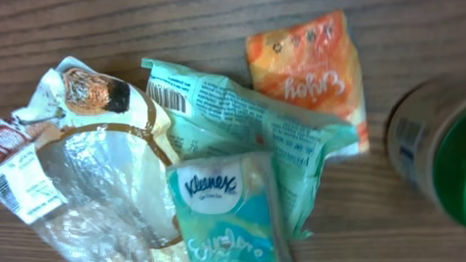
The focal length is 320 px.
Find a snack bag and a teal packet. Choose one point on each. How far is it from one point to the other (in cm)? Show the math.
Snack bag: at (303, 57), depth: about 15.8 cm
Teal packet: at (230, 121), depth: about 16.4 cm
Difference in the image plane: about 4.8 cm
Depth difference = 16.4 - 15.8 = 0.6 cm
Distance = sqrt(difference in the image plane^2 + depth difference^2) = sqrt(4.8^2 + 0.6^2) = 4.8 cm
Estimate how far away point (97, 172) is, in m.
0.181
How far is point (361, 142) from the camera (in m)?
0.168
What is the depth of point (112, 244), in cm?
19.8
